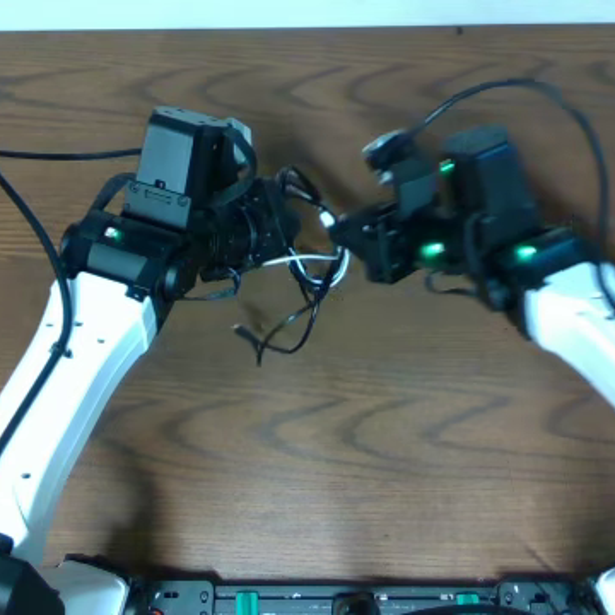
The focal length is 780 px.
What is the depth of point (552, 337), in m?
0.575
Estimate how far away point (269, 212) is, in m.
0.656
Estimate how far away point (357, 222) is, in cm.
75.9
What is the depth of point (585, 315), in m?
0.541
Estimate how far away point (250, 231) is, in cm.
65.5
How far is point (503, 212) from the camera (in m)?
0.626
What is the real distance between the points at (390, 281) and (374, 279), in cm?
1.7
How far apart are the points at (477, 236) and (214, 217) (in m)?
0.225
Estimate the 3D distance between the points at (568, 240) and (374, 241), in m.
0.193
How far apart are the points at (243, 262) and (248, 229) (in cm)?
3.5
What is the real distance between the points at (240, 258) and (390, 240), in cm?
14.2
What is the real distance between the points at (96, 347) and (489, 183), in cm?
32.9
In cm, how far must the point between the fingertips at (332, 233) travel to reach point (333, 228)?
1.0
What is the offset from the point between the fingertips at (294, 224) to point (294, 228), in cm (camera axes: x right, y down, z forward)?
0.0, 0.5, -1.8
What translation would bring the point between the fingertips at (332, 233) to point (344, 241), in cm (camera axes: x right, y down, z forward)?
1.1, 1.0, -1.5
